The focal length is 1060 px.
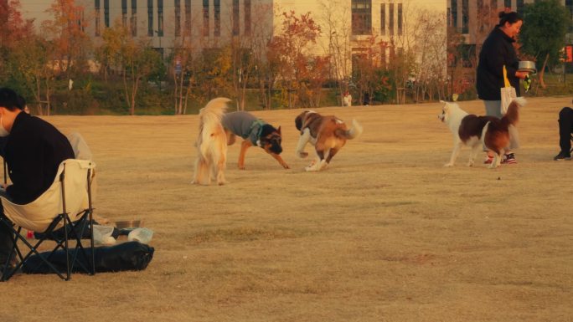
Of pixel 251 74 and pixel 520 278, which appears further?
pixel 251 74

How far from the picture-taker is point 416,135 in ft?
95.0

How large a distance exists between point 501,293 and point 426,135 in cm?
2192

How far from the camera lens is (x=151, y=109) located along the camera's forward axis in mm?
53719

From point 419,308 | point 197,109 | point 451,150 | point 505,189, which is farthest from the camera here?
point 197,109

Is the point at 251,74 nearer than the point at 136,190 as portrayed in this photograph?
No

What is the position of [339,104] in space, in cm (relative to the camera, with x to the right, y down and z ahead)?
(266, -281, 5319)

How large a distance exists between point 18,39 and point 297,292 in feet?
174

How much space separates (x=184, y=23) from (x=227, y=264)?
5715cm

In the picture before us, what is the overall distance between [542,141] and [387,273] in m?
18.3

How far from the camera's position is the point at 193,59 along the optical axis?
56625 millimetres

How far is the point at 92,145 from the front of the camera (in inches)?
1069

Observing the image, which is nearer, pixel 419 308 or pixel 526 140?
pixel 419 308

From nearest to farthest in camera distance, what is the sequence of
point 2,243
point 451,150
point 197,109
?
point 2,243
point 451,150
point 197,109

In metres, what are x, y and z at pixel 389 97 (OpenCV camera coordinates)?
(5.08, -3.15, 52.59)

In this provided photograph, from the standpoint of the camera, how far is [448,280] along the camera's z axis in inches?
302

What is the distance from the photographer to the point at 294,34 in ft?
186

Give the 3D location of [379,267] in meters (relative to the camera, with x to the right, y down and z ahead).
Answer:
(0.72, 0.82, 8.20)

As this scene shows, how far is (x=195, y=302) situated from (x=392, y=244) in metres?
2.65

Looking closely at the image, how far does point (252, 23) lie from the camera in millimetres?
61156

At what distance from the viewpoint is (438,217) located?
35.7ft

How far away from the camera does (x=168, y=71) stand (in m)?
59.1

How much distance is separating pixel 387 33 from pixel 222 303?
196 ft
